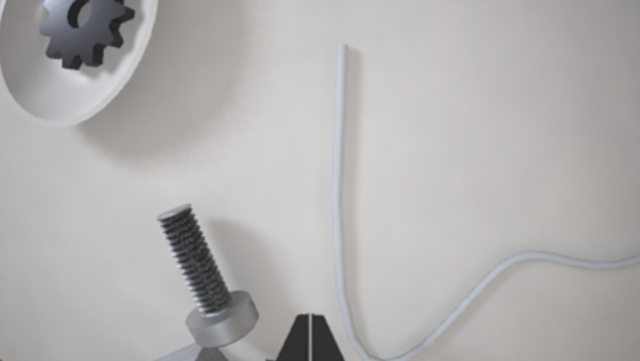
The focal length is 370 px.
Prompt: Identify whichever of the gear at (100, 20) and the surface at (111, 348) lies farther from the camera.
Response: surface at (111, 348)

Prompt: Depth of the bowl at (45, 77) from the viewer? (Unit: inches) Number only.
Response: 5.4

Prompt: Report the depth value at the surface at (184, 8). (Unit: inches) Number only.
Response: 5.5

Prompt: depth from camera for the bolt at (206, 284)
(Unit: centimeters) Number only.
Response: 13.7

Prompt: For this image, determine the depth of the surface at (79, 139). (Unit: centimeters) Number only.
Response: 15.0

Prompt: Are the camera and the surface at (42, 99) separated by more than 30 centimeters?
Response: no

